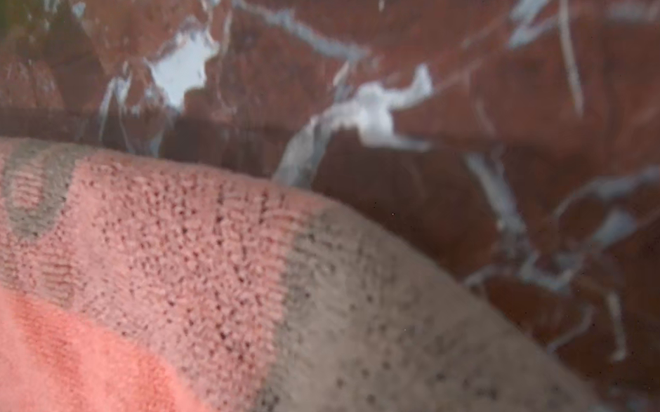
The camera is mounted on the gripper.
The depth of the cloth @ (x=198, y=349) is 9 cm.
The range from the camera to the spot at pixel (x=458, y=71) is 8 cm.
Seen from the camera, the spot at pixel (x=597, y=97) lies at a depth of 8 cm.
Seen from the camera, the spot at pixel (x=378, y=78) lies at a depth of 9 cm.
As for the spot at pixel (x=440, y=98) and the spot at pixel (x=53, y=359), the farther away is the spot at pixel (x=53, y=359).
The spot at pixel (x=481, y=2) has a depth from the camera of 8 cm.
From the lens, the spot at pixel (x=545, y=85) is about 8 cm away.
